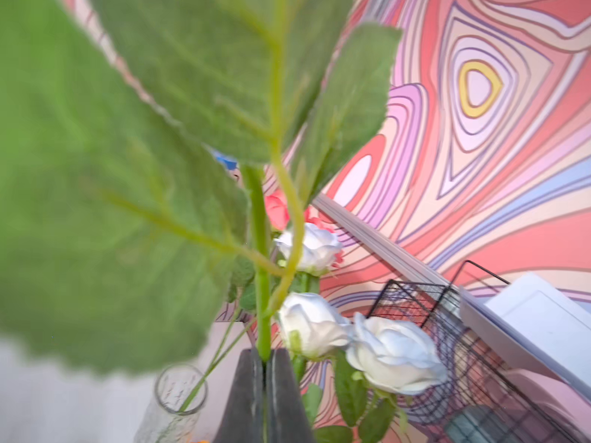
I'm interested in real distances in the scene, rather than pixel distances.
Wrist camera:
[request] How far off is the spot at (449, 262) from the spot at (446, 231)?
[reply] 5.0 cm
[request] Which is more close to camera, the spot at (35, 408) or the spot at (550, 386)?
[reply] The spot at (550, 386)
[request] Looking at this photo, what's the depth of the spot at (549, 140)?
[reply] 38.6 cm
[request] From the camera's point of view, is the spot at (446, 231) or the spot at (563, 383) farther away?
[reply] The spot at (446, 231)
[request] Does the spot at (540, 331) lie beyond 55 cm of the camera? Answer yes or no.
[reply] No
